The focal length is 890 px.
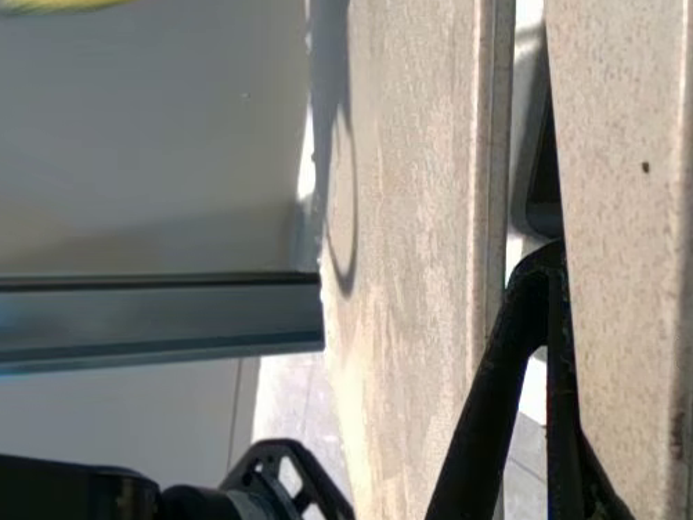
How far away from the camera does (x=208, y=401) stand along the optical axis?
2.453 m

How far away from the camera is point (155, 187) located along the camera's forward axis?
634 mm

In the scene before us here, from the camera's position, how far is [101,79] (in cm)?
60.3

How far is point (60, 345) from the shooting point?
2.193ft

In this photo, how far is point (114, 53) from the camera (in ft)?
1.969

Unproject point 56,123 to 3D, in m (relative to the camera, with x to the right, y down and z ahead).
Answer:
(-0.176, -0.084, 0.603)

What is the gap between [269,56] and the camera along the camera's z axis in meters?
0.634

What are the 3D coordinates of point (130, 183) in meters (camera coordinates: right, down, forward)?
(-0.138, -0.050, 0.628)

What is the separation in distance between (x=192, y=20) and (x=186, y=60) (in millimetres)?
26

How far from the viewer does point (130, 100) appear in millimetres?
612

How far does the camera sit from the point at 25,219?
616 millimetres

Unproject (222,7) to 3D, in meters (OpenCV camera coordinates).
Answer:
(-0.077, -0.164, 0.612)

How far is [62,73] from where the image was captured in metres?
0.594
